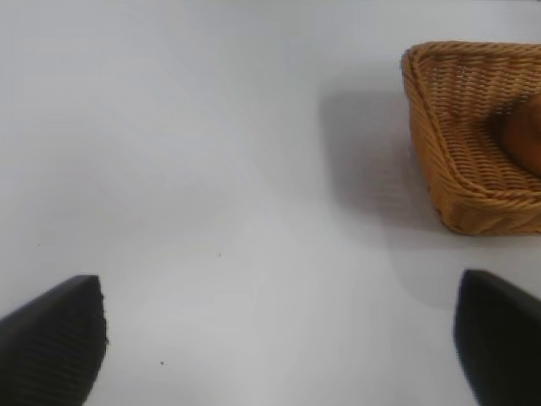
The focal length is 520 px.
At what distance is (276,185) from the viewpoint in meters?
0.48

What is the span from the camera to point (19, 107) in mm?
527

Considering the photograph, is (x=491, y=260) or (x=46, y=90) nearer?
(x=491, y=260)

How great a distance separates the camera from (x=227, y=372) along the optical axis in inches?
14.65

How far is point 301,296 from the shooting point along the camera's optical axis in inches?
16.21

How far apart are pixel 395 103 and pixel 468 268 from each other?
21.0 centimetres

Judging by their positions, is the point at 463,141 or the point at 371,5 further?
the point at 371,5

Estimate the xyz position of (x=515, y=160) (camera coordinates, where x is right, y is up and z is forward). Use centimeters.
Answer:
(23.6, 4.1, 49.3)

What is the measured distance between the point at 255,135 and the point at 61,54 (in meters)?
0.24

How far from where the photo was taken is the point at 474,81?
511 mm

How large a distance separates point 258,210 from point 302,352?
13.5 cm

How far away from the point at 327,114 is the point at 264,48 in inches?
5.06

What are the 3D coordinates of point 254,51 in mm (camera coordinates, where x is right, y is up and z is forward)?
(-19, 177, 606)

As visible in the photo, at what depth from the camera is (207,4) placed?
25.94 inches

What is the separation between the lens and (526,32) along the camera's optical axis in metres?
0.66

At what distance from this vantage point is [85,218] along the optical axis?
0.45m

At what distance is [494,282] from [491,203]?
27.9cm

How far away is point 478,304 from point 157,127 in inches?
17.68

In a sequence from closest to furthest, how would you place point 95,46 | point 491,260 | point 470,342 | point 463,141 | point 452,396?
point 470,342
point 452,396
point 491,260
point 463,141
point 95,46

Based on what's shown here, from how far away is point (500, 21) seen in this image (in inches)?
26.50

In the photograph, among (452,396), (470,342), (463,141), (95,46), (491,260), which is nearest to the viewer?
(470,342)

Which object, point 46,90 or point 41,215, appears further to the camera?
point 46,90

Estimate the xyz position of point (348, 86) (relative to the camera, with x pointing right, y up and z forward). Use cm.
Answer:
(8.7, 13.0, 57.5)
